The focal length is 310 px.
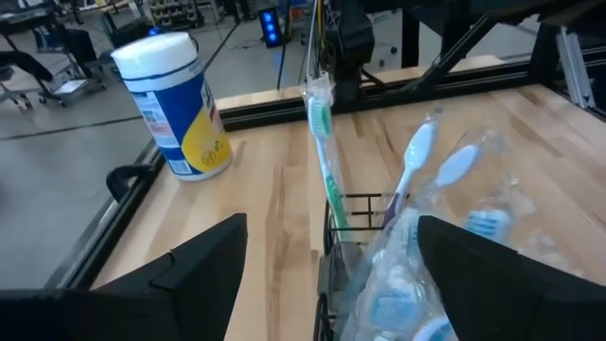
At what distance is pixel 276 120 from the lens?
2.248 feet

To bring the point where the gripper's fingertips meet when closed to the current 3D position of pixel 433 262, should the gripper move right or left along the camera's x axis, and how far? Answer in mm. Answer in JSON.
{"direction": "right", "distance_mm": 30}

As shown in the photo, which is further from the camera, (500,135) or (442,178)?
(500,135)

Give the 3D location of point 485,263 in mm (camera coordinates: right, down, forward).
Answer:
(43, 22, 73)

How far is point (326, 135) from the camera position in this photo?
23.5 cm

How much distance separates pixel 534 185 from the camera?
1.345 ft

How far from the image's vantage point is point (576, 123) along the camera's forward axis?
50.3 centimetres

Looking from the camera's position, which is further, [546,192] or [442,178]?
[546,192]

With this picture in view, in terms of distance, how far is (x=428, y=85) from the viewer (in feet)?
2.091

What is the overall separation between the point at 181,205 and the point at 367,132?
36.0cm

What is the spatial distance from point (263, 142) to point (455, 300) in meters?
0.566

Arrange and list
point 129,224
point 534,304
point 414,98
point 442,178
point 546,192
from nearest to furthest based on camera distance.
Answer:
point 534,304, point 442,178, point 546,192, point 129,224, point 414,98

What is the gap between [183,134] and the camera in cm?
48.9

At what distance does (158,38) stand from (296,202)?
32.5 cm

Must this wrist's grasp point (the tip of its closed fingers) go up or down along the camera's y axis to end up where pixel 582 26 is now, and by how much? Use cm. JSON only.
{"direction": "up", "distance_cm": 10.7}

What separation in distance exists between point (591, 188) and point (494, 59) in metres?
0.473

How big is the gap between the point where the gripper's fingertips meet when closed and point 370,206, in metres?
0.316

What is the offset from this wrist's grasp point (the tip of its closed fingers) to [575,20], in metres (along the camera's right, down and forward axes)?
(0.149, -0.109, 0.070)

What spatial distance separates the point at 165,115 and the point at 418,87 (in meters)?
0.496

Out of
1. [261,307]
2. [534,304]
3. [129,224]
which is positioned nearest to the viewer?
[534,304]

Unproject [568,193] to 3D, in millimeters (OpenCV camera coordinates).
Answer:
(336, 26, 388)

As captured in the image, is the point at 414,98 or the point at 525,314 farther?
the point at 414,98

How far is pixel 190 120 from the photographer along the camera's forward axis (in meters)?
0.482

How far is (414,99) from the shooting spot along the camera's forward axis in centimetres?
65.8

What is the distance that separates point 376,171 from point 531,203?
0.678ft

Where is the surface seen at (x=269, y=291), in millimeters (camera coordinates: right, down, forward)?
(-42, 134, 349)

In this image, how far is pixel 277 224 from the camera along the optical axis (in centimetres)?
43.2
